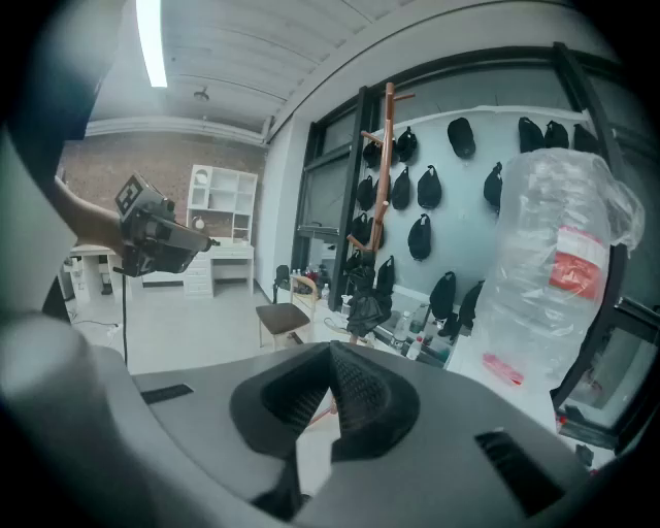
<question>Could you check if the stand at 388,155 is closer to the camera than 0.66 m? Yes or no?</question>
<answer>Yes</answer>
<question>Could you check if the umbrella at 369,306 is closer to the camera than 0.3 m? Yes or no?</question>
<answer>No</answer>
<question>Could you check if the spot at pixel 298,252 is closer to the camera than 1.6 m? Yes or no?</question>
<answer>No</answer>
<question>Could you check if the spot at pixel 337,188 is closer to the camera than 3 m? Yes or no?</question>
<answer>Yes</answer>
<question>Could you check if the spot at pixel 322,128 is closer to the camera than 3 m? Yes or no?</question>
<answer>Yes</answer>
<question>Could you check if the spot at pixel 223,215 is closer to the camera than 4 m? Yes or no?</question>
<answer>Yes</answer>
